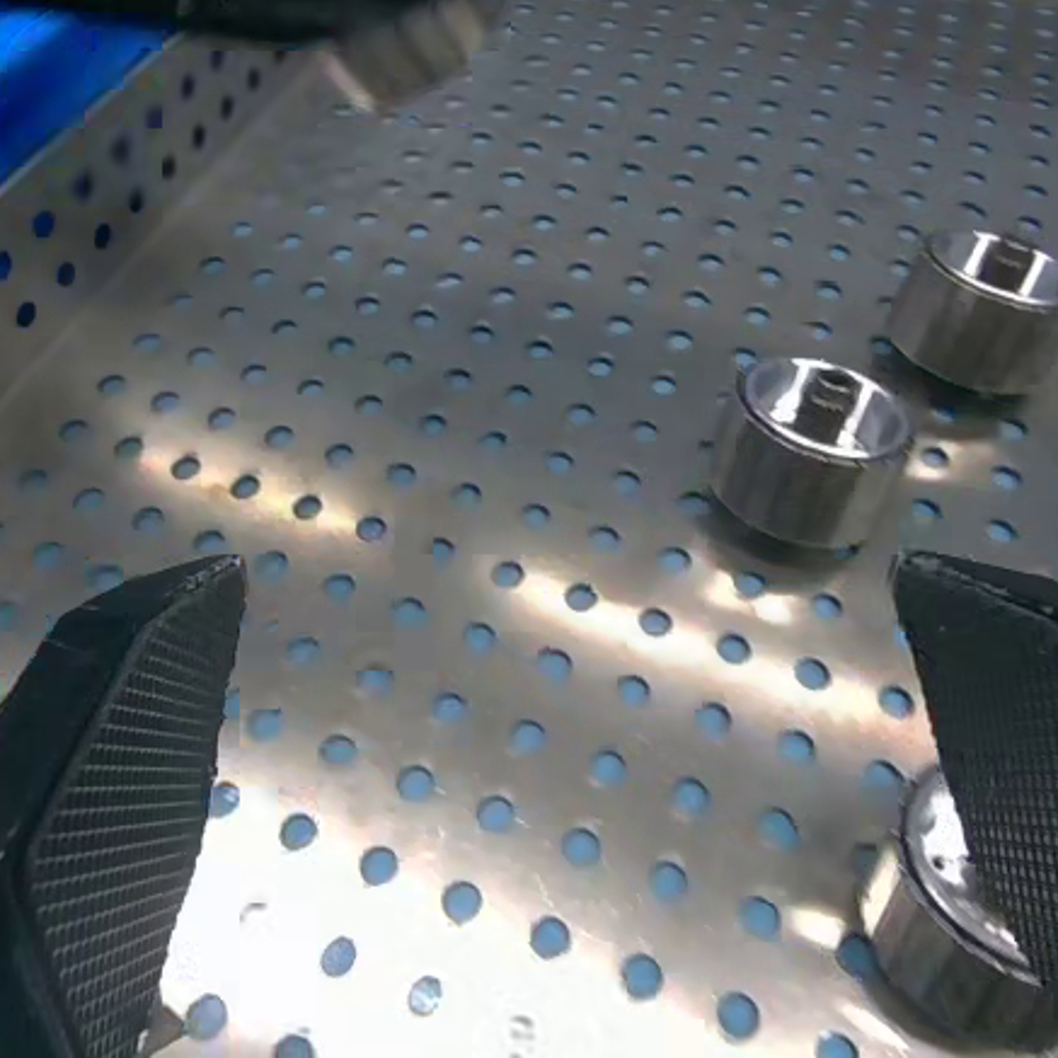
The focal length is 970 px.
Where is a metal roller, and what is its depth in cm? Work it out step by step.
Position in the image: (986, 308)
Edges: (946, 382), (1025, 242)
Size in the image = sqrt((1025 - 946)^2 + (382 - 242)^2) = 161 px
Real size ≈ 3.6 cm
Distance = focal length * real size / size in the image = 970 * 3.6 / 161 = 21.7 cm
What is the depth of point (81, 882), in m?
0.06
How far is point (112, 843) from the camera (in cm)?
6.8
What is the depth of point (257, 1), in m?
0.12
